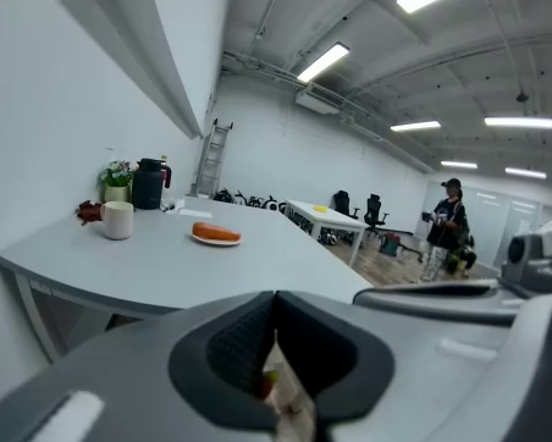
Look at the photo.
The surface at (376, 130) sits 441 centimeters from the camera.
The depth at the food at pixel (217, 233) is 60 centimeters.
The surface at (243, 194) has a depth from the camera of 404 centimeters.
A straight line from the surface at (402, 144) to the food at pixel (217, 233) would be 637 centimeters long.
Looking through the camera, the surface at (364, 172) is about 492 centimeters away.
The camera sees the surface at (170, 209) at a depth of 77 centimeters.
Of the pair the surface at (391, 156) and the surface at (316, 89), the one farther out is the surface at (391, 156).
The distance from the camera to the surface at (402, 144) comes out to 481 centimeters.
